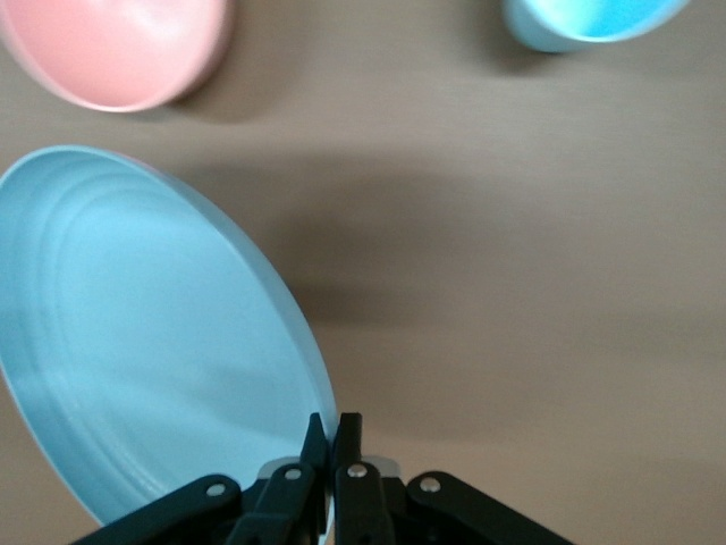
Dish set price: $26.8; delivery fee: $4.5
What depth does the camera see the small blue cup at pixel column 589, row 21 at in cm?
25.1
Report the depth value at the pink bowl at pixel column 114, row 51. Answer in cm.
28.6
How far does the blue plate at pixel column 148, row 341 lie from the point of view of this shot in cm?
20.5
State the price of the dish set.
The dish set costs $26.8.
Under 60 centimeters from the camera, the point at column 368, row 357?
yes
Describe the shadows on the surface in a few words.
Soft and blurry
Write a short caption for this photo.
Gripper holding a light blue plate
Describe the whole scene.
A black gripper at the bottom of the view is at the edge of a tilted light blue plate. A pink bowl sits at the top left and a blue cup-like container is partly visible at the top right. The surface beneath them is plain and beige-grey, with soft shadows.
